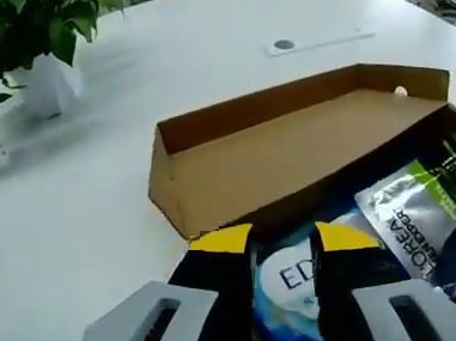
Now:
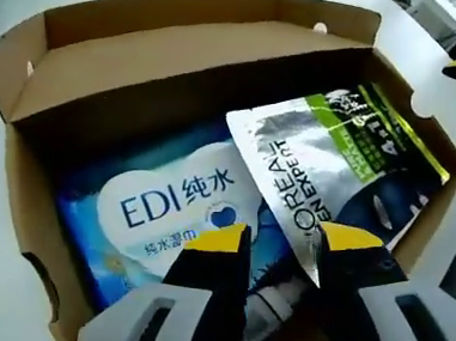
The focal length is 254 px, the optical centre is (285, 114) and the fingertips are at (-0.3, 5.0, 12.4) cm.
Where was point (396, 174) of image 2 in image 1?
out of view
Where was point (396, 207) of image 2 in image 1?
out of view
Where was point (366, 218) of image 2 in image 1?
out of view
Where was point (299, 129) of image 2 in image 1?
[406, 194]
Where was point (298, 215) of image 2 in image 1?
[414, 256]
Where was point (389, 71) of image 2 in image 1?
out of view
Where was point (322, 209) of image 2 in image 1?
[430, 249]
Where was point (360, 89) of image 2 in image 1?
[445, 144]
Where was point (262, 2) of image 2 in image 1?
[345, 76]
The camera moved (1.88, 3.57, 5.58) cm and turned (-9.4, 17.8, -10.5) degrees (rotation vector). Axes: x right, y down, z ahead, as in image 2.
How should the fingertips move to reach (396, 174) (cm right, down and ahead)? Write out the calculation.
In image 1: out of view, so can't triangulate
Depth by eye ≈ 17.3 cm
Right of the camera ≈ 8.3 cm
Down from the camera ≈ 4.5 cm
Offset = (right, down, depth) - fingertips = (8.3, 4.5, 17.3) - (-0.3, 5.0, 12.4) = (8.6, -0.5, 4.9) cm
Would the fingertips close on that exact spot? no
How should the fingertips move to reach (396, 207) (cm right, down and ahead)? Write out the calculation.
In image 1: out of view, so can't triangulate
Depth by eye ≈ 15.5 cm
Right of the camera ≈ 7.7 cm
Down from the camera ≈ 6.4 cm
Offset = (right, down, depth) - fingertips = (7.7, 6.4, 15.5) - (-0.3, 5.0, 12.4) = (8.0, 1.4, 3.1) cm
Would the fingertips close on that exact spot? no
